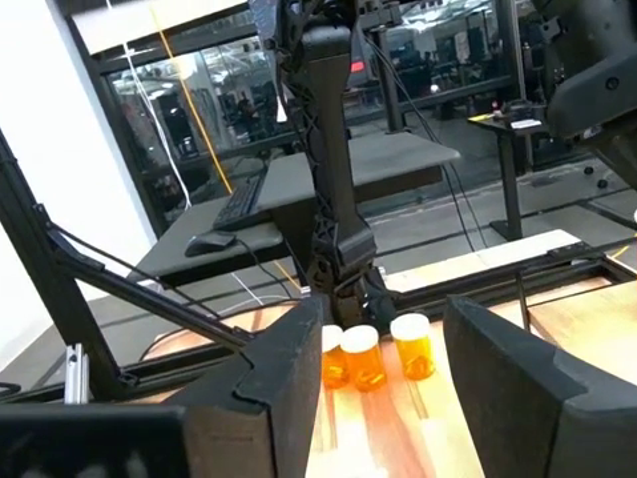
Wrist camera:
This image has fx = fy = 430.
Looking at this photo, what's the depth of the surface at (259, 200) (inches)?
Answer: It's roughly 38.8 in from the lens.
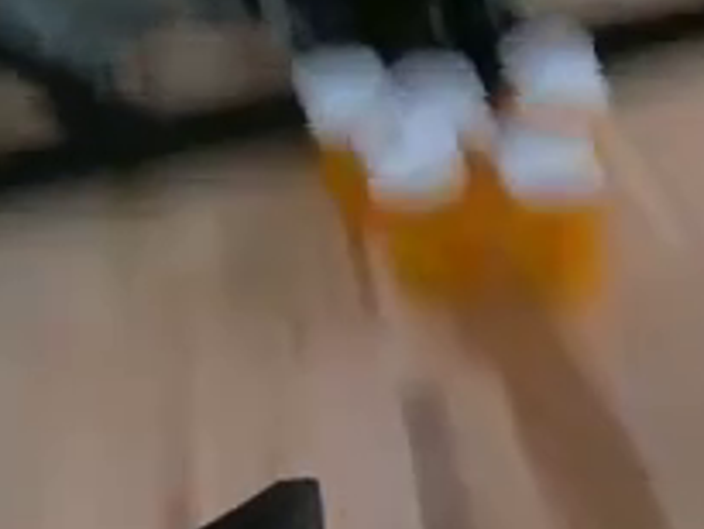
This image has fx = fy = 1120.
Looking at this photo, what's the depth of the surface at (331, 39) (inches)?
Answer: It's roughly 24.7 in from the lens.
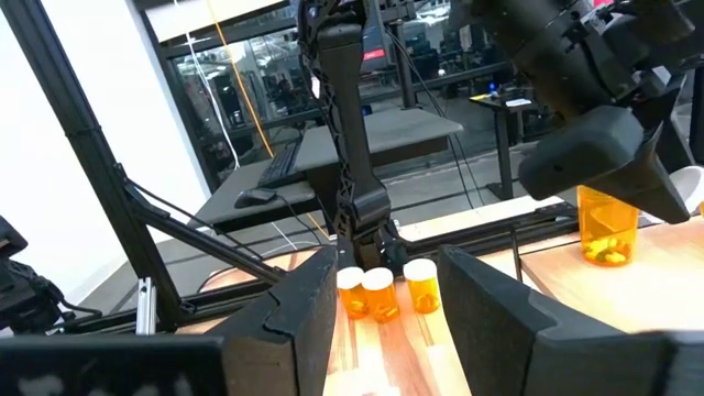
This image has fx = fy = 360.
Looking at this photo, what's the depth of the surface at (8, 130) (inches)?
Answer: It's roughly 86.6 in from the lens.
